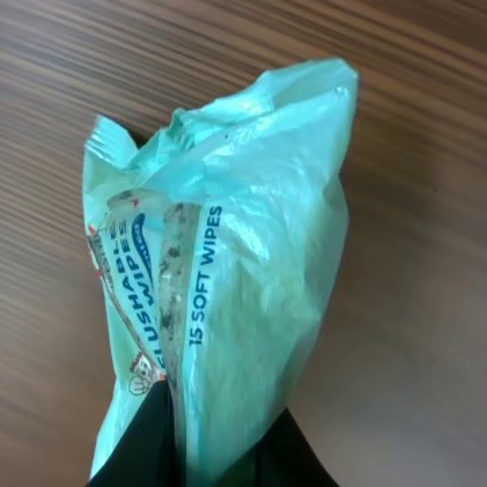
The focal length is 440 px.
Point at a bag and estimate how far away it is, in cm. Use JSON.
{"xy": [215, 204], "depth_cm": 7.7}
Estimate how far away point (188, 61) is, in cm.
11.2
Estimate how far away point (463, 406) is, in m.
0.127
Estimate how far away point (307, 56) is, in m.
0.107
